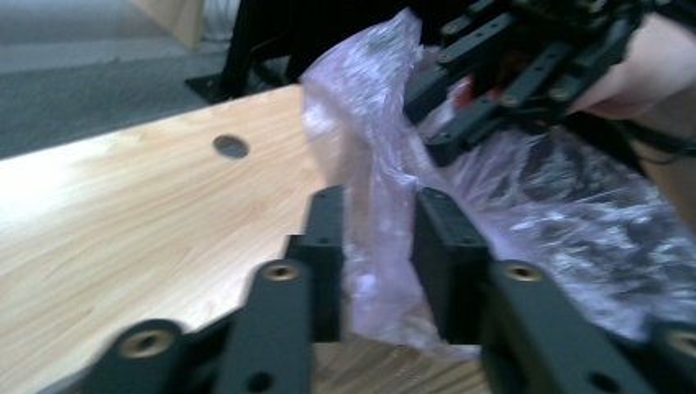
Tell me whether the spot at (214, 302) is closer to the camera than the spot at (84, 91).

yes

I want to know how far the spot at (110, 119) is from the camera. (Unit: metres) Answer in a sentence.

The camera sees the spot at (110, 119) at a depth of 1.32 m.

Judging by depth only, is the spot at (476, 274) nearer to the viewer than the spot at (102, 110)?

yes

